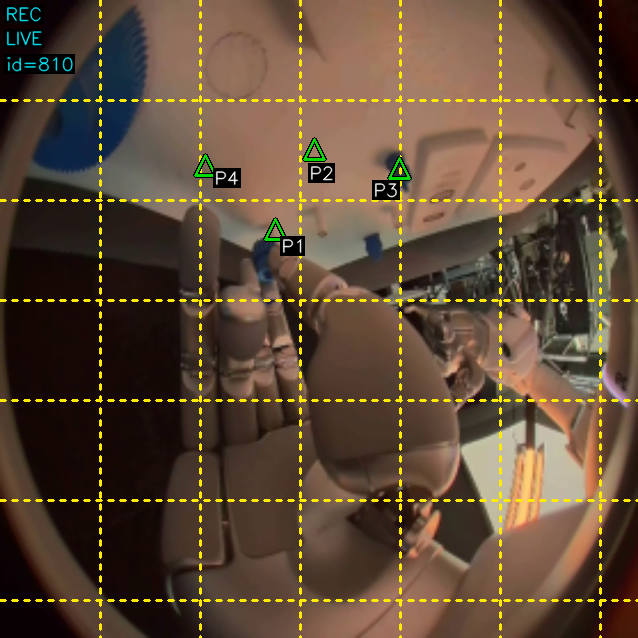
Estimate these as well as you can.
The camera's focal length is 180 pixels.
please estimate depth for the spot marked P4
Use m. 0.069
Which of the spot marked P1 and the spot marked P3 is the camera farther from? spot marked P1
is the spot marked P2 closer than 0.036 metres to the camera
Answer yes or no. no
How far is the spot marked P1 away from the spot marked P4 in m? 0.076
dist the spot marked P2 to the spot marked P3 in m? 0.054
